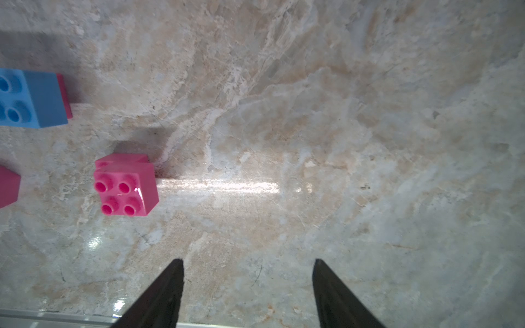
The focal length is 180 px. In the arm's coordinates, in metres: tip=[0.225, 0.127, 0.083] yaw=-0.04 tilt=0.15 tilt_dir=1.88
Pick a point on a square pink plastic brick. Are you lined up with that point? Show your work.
Square pink plastic brick: at (124, 185)
Going straight down, the gripper lands at: (257, 196)
Offset right in the picture ≈ -0.089 m
Offset up in the picture ≈ 0.026 m
Picture right, in the arm's axes = (cos(yaw), sin(yaw)) = (cos(-0.04), sin(-0.04)) = (0.999, -0.040)
Picture up, in the arm's axes = (-sin(yaw), cos(yaw)) = (0.040, 0.999)
Move = offset right × picture right + offset up × picture up = -0.089 × (0.999, -0.040) + 0.026 × (0.040, 0.999) = (-0.088, 0.030) m
Target = tip + move = (0.225, 0.127) + (-0.088, 0.030) = (0.137, 0.157) m
Distance to move = √((-0.088)² + 0.030²) = 0.093 m
Lined up (within 0.02 m)? 0.093 ≥ 0.02, so no
